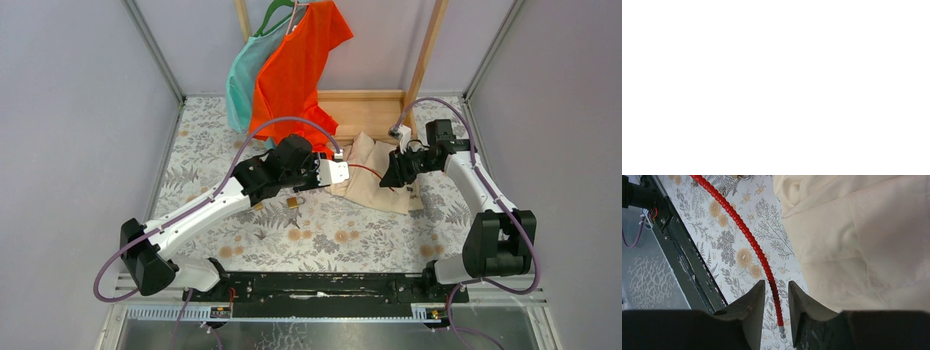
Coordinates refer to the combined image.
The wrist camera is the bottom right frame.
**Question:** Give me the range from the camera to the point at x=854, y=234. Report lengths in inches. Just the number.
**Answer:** 7.2

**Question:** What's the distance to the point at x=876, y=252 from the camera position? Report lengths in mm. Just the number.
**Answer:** 171

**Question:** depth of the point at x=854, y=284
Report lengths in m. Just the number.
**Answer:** 0.206

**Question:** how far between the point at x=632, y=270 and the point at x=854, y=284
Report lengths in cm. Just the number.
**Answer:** 76.1

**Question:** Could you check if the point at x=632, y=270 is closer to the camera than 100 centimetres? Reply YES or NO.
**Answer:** YES

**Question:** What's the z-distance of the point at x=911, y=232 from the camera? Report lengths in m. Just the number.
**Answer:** 0.158

